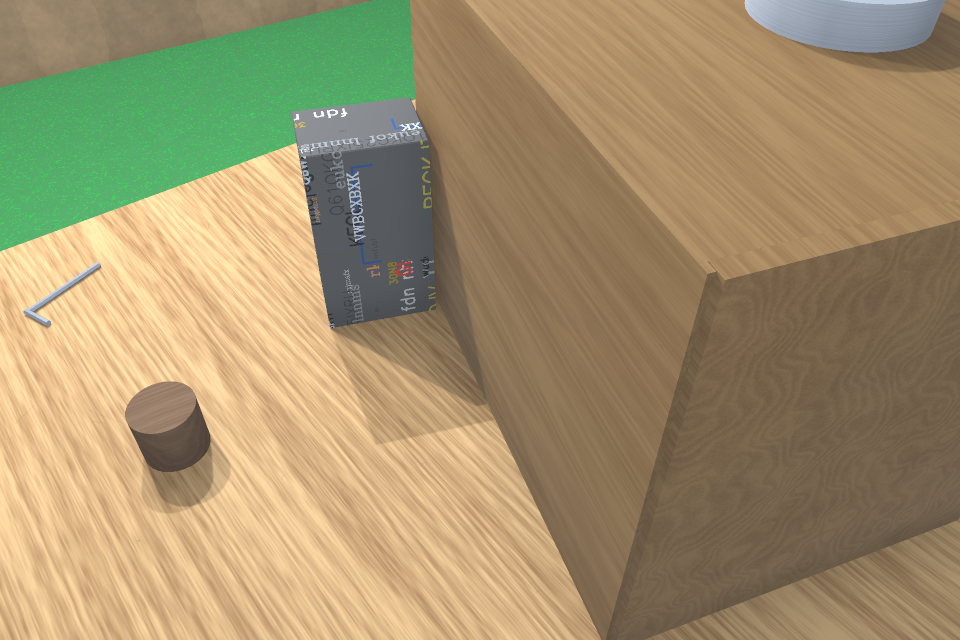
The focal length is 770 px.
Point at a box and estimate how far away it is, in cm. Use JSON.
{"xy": [369, 208], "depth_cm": 58.8}
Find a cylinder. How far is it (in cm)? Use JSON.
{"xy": [168, 426], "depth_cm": 52.7}
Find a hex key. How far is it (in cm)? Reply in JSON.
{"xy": [57, 293], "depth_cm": 68.5}
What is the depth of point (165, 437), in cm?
52.8
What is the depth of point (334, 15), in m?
3.307
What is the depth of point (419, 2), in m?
0.518
